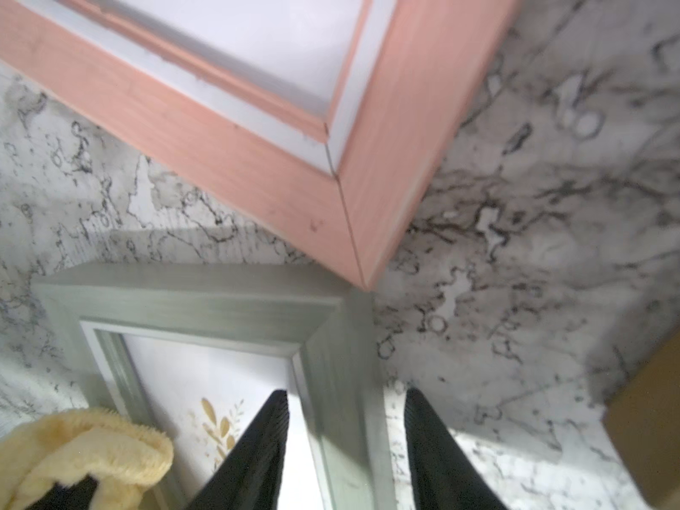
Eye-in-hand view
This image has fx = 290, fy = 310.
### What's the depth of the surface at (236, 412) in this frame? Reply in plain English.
That's 124 millimeters.

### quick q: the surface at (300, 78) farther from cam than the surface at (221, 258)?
no

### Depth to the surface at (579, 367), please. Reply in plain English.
It's about 74 millimeters away.

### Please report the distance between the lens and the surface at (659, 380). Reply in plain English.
Somewhere near 64 millimeters.

